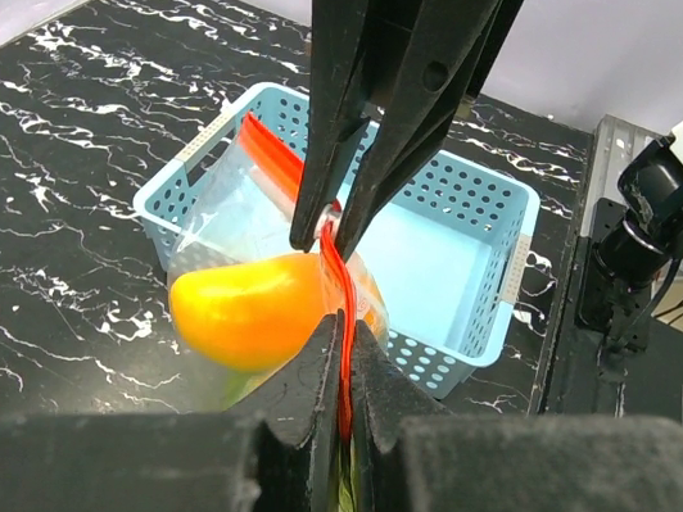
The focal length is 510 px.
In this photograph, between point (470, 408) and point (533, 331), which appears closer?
point (470, 408)

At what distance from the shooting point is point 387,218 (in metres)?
0.52

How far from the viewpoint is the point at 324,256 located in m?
0.19

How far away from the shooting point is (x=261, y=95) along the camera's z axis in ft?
1.69

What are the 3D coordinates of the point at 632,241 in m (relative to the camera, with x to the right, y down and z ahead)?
(0.278, -0.014, 0.472)

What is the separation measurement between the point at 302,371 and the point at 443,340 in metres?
0.36

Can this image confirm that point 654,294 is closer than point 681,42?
Yes

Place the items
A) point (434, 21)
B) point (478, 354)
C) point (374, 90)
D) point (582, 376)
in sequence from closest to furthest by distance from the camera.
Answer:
1. point (434, 21)
2. point (374, 90)
3. point (478, 354)
4. point (582, 376)

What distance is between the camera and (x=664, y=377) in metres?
0.45

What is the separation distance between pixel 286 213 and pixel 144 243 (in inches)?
10.95

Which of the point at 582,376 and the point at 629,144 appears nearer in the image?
the point at 582,376

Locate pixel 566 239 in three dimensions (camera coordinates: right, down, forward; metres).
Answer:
(0.250, -0.019, 0.552)

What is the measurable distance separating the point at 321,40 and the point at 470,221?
14.51 inches

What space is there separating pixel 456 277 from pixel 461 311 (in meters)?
0.04

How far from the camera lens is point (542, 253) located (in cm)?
53.2

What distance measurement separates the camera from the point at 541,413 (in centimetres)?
41.5

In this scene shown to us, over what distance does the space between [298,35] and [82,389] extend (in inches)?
22.43

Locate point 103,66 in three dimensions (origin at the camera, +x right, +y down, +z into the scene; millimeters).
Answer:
(-291, -233, 622)

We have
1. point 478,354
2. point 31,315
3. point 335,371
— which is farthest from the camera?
point 31,315

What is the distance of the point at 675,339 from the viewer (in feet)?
1.58

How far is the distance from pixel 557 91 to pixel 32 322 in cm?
70.4

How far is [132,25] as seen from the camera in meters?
0.69

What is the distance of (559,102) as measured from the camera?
2.378 feet
